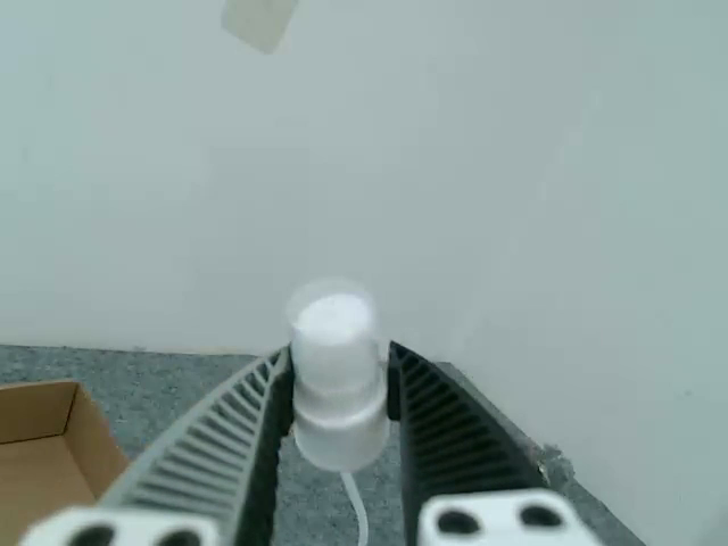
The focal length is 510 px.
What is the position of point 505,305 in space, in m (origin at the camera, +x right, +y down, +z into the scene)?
(0.243, 0.051, 0.886)

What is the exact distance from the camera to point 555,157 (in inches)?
32.87

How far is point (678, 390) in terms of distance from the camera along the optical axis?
678 mm

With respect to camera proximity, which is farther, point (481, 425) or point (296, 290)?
point (296, 290)

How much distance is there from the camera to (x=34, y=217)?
20.44 inches

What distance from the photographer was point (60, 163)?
1.650ft

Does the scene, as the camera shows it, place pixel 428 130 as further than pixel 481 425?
Yes

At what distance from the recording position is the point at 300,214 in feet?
2.18

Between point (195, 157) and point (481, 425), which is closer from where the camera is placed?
point (481, 425)

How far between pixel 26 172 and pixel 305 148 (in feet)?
0.94

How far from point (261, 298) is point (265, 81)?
0.28 metres

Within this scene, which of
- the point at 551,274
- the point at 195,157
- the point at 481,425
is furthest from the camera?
the point at 551,274

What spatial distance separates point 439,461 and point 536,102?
777mm

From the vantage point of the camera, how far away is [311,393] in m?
0.12

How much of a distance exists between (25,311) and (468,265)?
0.63 metres

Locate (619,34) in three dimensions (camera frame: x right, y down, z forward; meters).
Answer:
(0.378, -0.359, 0.766)

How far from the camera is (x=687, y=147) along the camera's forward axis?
681 mm

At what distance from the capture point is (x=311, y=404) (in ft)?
0.40

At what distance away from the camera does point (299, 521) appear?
49.4 cm

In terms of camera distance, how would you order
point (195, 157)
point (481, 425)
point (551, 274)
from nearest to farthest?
1. point (481, 425)
2. point (195, 157)
3. point (551, 274)

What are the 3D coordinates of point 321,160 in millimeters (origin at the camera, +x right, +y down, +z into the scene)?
(-55, -144, 641)

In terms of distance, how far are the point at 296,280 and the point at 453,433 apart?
63.0 cm

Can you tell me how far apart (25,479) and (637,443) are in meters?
0.71
